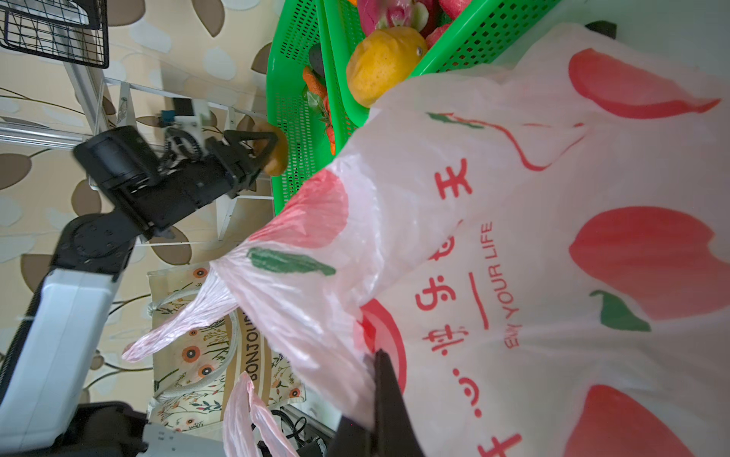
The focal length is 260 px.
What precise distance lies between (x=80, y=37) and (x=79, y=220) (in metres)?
0.223

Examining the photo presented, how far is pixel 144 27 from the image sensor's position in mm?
468

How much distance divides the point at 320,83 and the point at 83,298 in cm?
43.8

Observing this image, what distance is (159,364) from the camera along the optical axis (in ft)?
1.492

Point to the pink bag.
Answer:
[513, 237]

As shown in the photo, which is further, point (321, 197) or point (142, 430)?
point (142, 430)

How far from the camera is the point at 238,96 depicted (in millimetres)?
647

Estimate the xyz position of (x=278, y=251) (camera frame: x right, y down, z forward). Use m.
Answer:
(-0.039, 0.011, 0.104)

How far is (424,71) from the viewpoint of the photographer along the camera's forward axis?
19.4cm

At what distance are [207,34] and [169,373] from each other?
0.602 metres

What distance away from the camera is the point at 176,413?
491 mm

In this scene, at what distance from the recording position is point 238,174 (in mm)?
369

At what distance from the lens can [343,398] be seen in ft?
0.238

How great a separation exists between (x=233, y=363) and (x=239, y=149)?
1.397 feet

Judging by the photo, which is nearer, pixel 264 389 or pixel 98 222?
pixel 98 222

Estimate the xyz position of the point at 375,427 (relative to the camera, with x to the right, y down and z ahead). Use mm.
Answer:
(0, 48, 64)

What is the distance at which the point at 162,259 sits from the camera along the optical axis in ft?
2.325

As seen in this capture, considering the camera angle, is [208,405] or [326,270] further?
[208,405]
